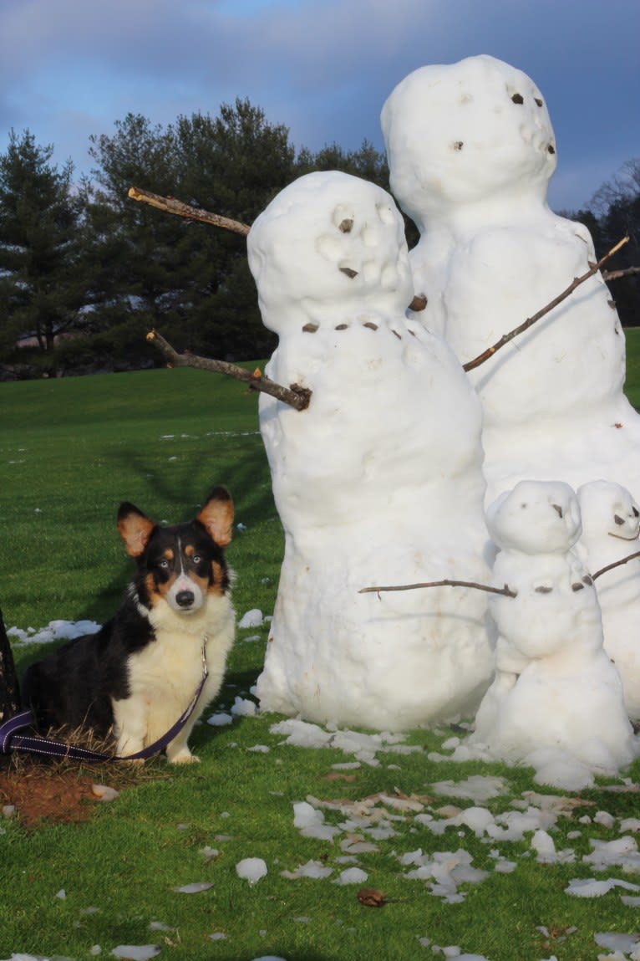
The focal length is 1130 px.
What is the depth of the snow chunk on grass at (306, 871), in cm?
399.5
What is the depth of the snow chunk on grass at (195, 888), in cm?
389.5
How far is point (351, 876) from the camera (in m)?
3.92
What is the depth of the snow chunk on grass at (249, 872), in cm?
398.8
